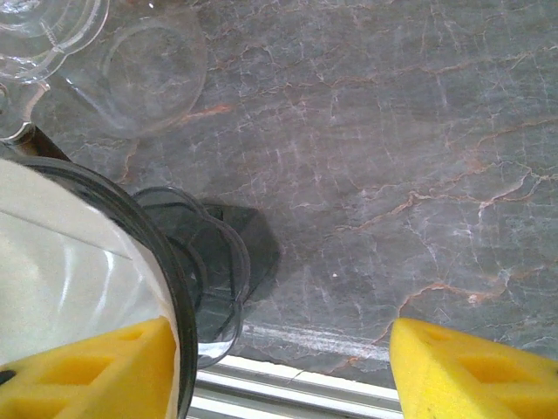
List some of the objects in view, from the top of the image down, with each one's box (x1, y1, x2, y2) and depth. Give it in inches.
- clear glass carafe: [0, 0, 207, 139], 11.0 in
- white paper coffee filter: [0, 160, 179, 365], 5.1 in

